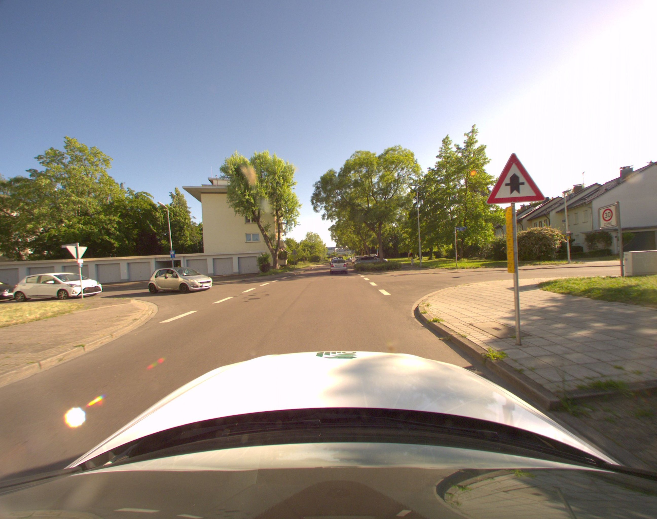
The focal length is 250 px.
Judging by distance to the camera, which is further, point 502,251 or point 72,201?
point 72,201

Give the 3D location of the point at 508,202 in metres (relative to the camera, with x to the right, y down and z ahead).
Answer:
(2.66, -0.83, 3.72)

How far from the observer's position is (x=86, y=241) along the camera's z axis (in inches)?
1246

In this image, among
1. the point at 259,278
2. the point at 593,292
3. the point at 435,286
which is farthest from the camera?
the point at 259,278

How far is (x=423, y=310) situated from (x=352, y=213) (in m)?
22.1

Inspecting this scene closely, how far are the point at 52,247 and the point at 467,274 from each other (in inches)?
1963

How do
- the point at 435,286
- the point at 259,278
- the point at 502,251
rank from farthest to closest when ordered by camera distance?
the point at 502,251 → the point at 259,278 → the point at 435,286

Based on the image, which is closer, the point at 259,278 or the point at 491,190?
the point at 491,190

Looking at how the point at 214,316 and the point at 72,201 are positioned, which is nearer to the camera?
the point at 214,316

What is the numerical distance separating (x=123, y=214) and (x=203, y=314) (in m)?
38.2

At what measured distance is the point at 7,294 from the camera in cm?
1431

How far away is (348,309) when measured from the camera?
289 inches

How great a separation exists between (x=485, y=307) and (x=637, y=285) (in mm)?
4759

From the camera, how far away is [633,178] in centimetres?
2683

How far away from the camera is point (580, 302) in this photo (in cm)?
585

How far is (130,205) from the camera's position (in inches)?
1256

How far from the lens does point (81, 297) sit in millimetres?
12383

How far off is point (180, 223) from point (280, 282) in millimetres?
66794

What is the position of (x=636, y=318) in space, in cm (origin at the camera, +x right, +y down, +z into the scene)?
(543, 106, 439)

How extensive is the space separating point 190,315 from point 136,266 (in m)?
27.8

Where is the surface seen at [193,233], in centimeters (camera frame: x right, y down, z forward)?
(-4325, -762, 7604)

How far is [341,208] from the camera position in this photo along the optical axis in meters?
29.0

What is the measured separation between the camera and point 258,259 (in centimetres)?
3138
